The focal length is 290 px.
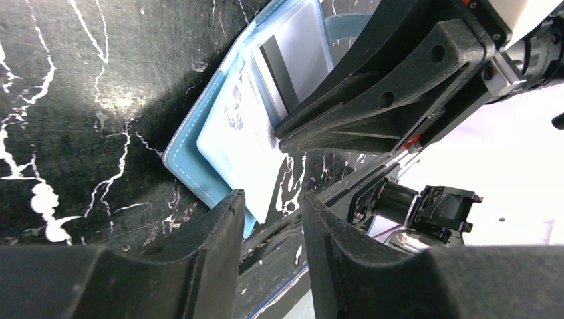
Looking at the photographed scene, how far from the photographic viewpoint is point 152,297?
0.158 feet

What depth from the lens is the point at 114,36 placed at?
0.115 metres

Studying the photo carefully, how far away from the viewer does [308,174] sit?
11.24 inches

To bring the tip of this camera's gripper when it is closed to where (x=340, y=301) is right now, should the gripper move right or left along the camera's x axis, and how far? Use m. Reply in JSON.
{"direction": "right", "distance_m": 0.016}

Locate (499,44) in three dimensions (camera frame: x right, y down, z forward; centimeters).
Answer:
(9.9, -5.3, 12.7)

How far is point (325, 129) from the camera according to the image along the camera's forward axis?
0.604ft

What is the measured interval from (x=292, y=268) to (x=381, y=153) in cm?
18.8

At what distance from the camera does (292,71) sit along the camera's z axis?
0.631 feet

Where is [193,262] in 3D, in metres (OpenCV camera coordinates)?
(-0.018, 0.022, 0.062)

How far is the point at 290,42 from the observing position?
181 millimetres

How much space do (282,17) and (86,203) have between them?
144mm

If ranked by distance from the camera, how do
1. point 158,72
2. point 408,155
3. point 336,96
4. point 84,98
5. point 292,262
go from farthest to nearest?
point 408,155, point 292,262, point 336,96, point 158,72, point 84,98

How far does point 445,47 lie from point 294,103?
0.102 metres

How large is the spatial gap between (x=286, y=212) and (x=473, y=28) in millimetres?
200

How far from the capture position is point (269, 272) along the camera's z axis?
0.293 m

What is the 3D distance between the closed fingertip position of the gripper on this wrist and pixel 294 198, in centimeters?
13.1

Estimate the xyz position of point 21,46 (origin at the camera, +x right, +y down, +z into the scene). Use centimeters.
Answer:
(-8.5, -3.8, 9.5)

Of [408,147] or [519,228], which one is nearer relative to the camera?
[408,147]

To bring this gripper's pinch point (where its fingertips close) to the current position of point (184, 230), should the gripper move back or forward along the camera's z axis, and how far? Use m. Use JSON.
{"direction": "back", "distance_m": 0.057}

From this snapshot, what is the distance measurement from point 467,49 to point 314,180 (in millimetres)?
196

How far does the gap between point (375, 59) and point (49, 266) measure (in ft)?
0.548

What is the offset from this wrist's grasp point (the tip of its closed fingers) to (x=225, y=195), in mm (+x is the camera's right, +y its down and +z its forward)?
(-29, 3, 30)

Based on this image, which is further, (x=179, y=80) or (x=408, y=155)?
(x=408, y=155)

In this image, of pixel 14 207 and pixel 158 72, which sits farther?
pixel 158 72

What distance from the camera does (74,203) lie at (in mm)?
123

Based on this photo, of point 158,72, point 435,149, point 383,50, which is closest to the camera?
point 158,72

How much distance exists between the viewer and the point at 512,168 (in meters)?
0.590
